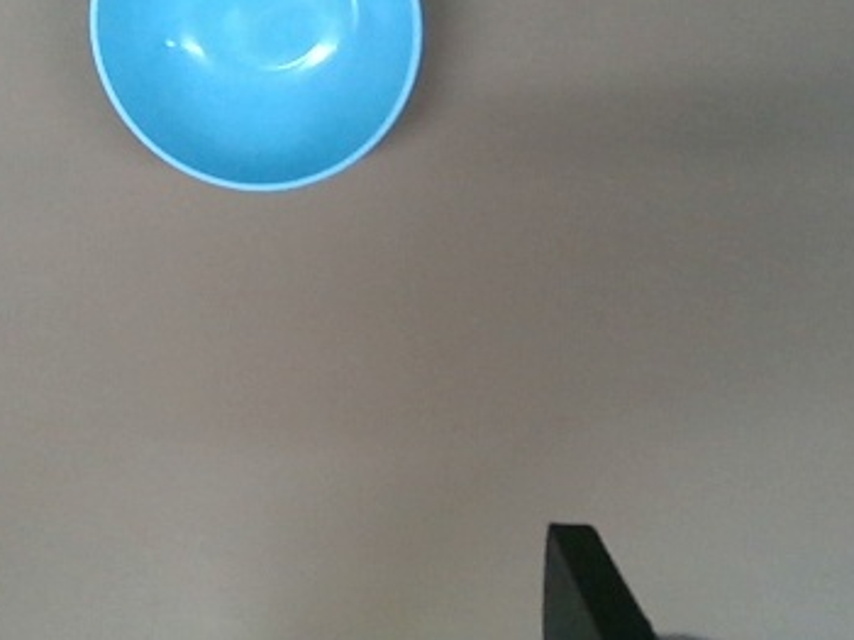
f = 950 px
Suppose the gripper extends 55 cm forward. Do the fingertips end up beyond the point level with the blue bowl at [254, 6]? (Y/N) Y.
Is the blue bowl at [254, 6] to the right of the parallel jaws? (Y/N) N.
